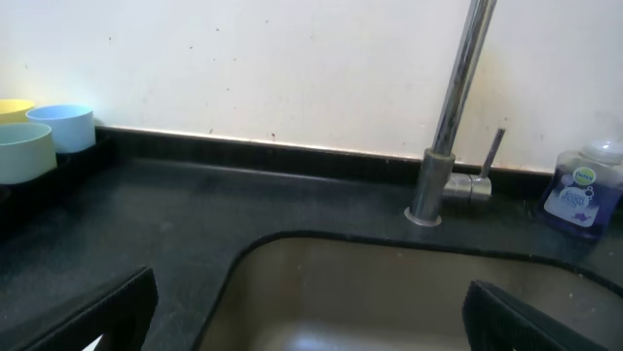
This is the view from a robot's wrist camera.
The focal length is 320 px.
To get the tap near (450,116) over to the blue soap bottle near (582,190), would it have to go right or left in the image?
Right
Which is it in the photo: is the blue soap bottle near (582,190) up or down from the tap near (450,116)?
Down
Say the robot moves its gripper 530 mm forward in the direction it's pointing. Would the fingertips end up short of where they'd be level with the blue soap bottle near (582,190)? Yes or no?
No
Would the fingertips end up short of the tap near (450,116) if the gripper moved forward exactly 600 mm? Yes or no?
No
